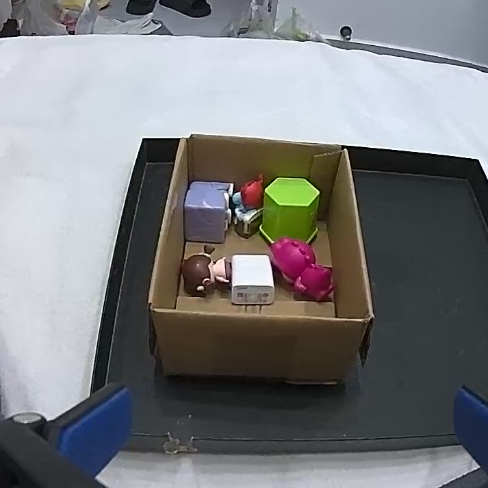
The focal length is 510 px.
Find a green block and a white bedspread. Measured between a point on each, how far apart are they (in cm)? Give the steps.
Green block: pixel (290, 211), depth ≈ 45.1 cm
White bedspread: pixel (31, 131), depth ≈ 57.8 cm
Offset in the image plane ≈ 36.2 cm
Depth offset = 57.8 − 45.1 = 12.7 cm
Straight-line distance = √(offset in the image plane² + depth offset²) = √(36.2² + 12.7²) = 38.4 cm
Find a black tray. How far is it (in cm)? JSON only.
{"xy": [454, 300], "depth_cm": 49.0}
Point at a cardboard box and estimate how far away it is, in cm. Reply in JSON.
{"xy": [298, 341], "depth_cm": 34.7}
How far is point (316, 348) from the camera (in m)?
0.354
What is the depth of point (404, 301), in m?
0.479
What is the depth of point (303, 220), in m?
0.461
